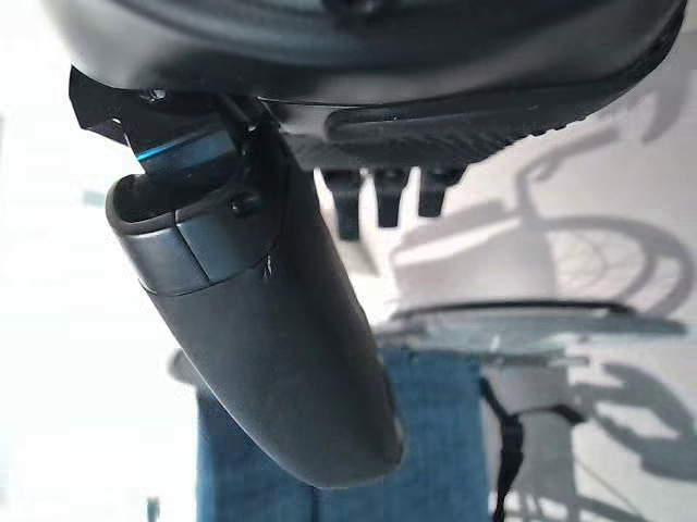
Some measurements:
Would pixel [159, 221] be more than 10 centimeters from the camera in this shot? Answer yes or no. no
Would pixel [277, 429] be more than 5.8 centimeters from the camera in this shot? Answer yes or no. yes
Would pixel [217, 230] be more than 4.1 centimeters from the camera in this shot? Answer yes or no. yes
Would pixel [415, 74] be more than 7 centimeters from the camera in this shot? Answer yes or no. no
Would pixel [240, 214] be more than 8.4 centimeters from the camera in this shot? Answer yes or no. no
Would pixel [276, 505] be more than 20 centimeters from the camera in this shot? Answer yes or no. yes
